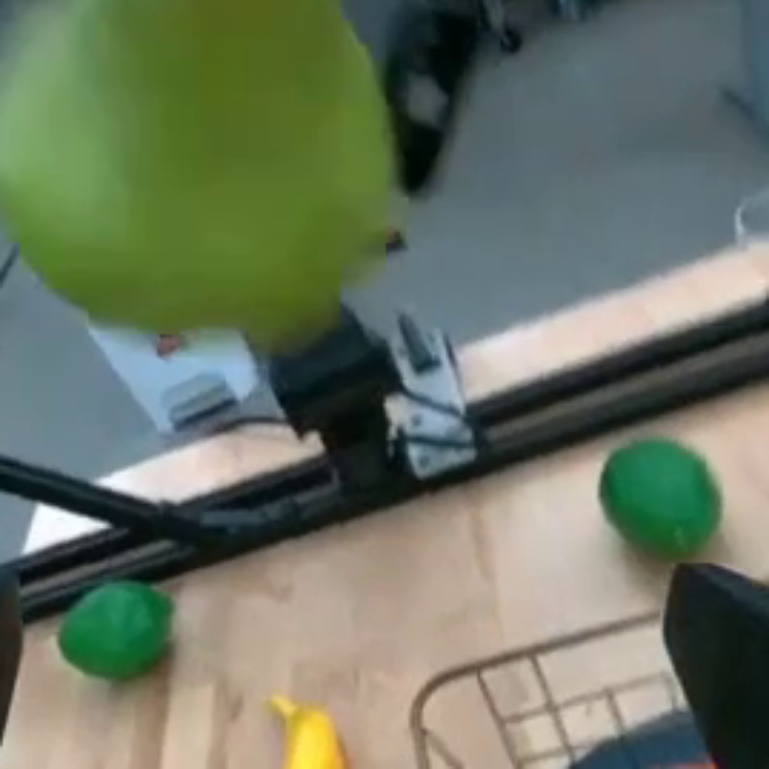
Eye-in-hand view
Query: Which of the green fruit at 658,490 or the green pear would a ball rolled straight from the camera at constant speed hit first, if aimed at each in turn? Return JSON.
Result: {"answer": "the green pear"}
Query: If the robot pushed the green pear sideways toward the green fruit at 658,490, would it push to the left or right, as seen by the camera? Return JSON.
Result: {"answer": "right"}
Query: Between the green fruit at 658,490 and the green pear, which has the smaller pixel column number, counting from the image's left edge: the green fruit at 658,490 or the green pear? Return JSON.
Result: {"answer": "the green pear"}
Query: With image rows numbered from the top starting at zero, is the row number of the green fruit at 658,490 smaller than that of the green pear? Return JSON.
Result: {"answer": "no"}
